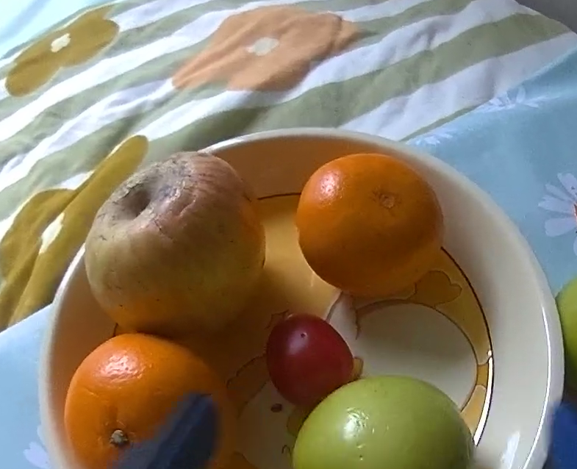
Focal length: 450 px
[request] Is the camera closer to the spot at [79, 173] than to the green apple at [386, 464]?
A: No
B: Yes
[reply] A
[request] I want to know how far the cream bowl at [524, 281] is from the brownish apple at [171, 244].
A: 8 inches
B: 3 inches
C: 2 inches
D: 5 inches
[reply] D
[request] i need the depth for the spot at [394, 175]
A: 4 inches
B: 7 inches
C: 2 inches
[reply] B
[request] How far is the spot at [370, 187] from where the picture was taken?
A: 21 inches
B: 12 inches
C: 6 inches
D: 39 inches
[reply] C
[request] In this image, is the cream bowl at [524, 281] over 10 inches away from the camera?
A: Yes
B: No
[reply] B
